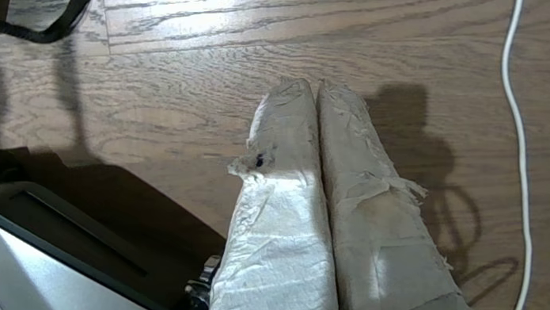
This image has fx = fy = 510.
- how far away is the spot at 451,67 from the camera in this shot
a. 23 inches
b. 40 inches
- a. 23 inches
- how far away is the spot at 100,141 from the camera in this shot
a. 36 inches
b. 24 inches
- b. 24 inches
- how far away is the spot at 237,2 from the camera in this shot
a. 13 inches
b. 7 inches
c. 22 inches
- c. 22 inches
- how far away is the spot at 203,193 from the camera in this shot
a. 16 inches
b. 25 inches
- b. 25 inches
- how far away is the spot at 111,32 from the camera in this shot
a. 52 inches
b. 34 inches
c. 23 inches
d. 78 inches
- c. 23 inches
